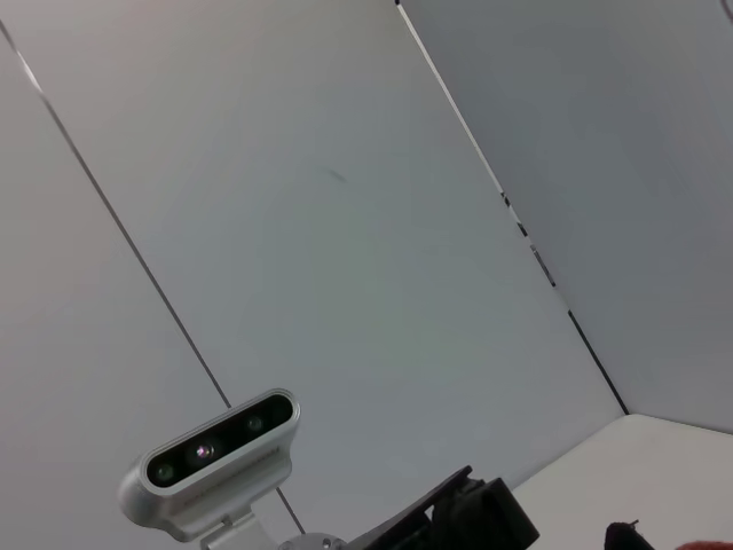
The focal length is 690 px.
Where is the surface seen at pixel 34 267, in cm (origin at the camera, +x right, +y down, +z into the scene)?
(-36.7, -1.0, 75.8)

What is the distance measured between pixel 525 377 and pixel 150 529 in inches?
18.49

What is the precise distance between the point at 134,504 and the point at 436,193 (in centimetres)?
59.4

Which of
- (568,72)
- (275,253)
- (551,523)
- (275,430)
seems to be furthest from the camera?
(275,253)

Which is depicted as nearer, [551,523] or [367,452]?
[551,523]

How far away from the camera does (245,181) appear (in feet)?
2.65

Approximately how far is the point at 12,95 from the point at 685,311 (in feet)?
2.41

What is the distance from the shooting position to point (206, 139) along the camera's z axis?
2.635 feet

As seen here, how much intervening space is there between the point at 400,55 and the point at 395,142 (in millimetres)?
108

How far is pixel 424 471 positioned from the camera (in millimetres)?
836

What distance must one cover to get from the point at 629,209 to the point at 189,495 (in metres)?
0.49

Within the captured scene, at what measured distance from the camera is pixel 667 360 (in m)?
0.74

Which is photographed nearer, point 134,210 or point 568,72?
point 568,72

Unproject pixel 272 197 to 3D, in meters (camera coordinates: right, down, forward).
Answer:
(-0.120, -0.093, 0.815)

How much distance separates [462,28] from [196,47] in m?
0.30

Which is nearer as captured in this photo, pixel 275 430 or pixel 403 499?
pixel 275 430

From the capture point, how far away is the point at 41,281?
2.489ft

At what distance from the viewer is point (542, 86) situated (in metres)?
0.69

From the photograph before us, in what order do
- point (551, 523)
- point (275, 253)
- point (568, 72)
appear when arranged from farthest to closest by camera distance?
point (275, 253) > point (551, 523) > point (568, 72)

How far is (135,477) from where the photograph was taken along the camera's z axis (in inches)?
13.13

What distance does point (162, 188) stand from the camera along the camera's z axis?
31.12 inches

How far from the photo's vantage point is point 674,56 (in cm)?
51.9

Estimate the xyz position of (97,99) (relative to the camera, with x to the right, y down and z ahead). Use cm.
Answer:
(-30.9, -19.8, 78.2)
